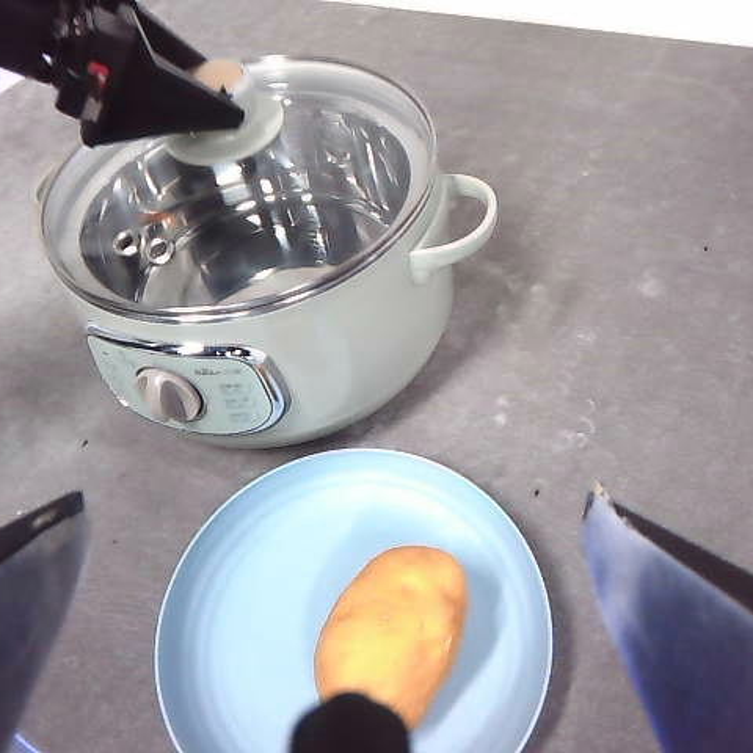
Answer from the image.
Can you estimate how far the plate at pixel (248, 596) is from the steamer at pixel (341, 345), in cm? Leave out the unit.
14.9
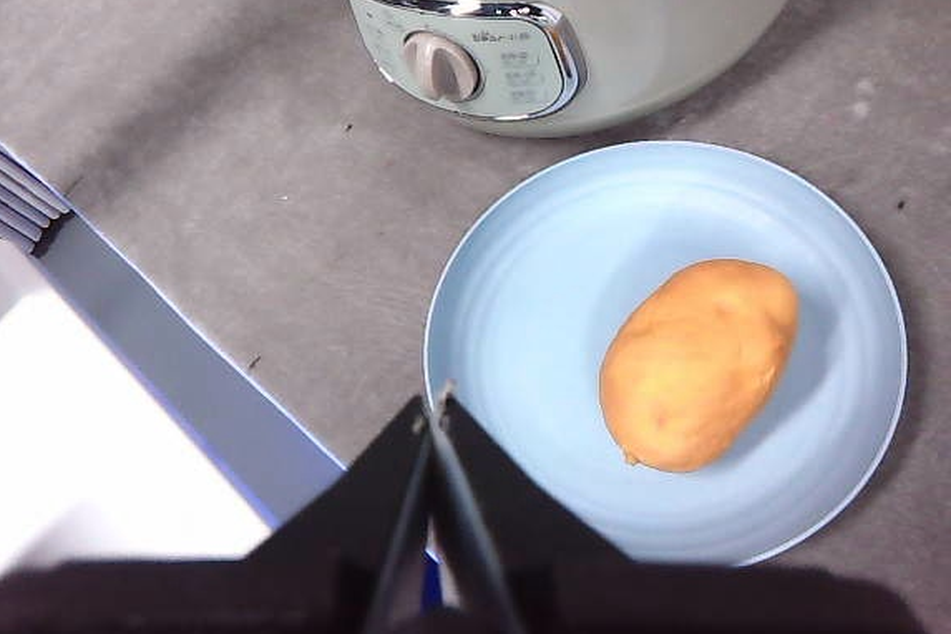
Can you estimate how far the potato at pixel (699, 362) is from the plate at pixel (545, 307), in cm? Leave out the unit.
10.2
